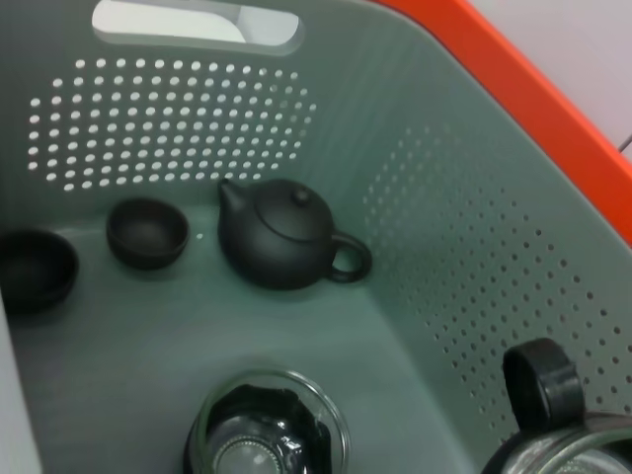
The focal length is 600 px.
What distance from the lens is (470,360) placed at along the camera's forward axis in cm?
36.9

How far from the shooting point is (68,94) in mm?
304

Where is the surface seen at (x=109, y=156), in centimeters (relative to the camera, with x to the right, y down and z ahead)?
(-12.3, -4.8, 34.9)

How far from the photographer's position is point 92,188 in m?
0.36

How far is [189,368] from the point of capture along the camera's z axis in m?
0.34

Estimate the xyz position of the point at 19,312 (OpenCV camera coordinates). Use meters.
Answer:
(-0.160, 0.038, 0.319)

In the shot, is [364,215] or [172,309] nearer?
[172,309]

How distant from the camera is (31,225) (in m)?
0.35

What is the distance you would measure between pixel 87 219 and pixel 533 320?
27.0 cm

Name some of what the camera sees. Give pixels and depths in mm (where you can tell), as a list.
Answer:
- glass cup (268, 429)
- dark clay teapot (286, 234): 385 mm

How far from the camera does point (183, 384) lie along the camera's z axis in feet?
1.09

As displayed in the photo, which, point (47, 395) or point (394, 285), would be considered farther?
point (394, 285)

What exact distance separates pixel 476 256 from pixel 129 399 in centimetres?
20.9

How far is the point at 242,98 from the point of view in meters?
0.36

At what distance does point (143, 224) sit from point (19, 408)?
242 mm

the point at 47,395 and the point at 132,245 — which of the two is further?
the point at 132,245

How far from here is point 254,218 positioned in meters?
0.39

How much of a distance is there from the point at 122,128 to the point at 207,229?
97 millimetres
